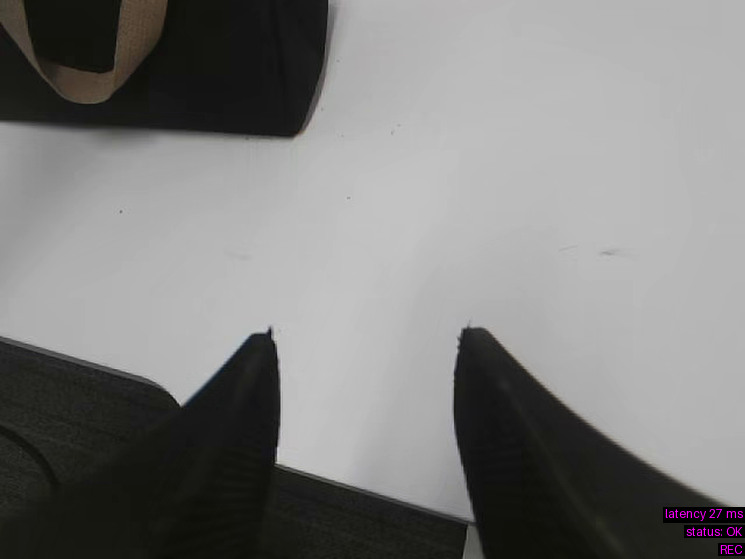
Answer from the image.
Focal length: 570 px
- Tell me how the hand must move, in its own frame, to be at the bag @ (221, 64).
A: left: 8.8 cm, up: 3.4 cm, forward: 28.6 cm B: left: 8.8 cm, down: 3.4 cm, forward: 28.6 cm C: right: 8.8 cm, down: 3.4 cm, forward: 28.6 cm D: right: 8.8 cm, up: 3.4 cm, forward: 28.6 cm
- A: left: 8.8 cm, up: 3.4 cm, forward: 28.6 cm
